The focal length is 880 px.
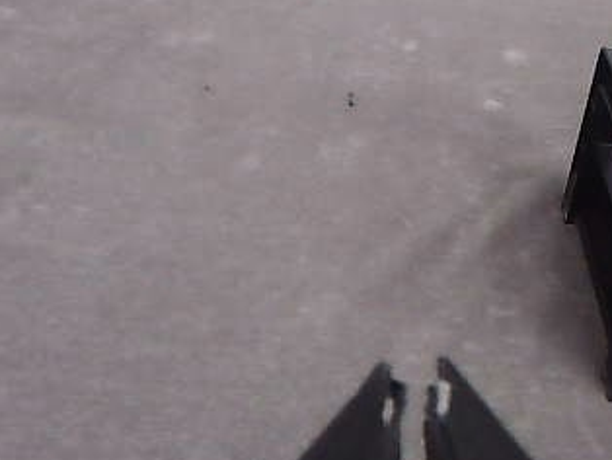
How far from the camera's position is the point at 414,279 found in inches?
13.62

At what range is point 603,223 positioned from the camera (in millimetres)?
342

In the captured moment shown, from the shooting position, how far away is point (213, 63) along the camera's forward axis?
1.659 feet

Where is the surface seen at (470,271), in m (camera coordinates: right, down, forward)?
(0.066, 0.017, 0.352)

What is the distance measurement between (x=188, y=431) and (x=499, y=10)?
42.3 centimetres

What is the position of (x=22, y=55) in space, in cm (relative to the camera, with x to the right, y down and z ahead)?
(-15.4, -9.6, 50.4)

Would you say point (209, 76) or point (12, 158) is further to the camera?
point (209, 76)

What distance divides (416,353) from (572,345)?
5.9cm

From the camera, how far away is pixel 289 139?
1.437ft

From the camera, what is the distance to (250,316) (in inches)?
12.85

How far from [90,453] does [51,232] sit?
0.118 m

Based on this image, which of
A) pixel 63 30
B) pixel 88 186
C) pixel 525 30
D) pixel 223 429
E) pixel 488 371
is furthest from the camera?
pixel 525 30

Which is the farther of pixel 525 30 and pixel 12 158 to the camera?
pixel 525 30

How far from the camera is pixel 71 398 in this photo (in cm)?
29.2

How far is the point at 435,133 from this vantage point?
17.67 inches

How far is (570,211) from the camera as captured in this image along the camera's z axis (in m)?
0.384

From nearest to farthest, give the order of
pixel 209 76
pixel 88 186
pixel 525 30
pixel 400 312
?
pixel 400 312 < pixel 88 186 < pixel 209 76 < pixel 525 30

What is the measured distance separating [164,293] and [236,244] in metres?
0.040

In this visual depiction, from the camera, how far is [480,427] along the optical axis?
0.339 ft

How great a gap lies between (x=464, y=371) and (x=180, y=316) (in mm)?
103

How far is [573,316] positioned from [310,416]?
112 mm

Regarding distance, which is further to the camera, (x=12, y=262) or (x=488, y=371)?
(x=12, y=262)

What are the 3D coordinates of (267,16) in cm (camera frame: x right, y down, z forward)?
(-2.5, -13.8, 57.2)
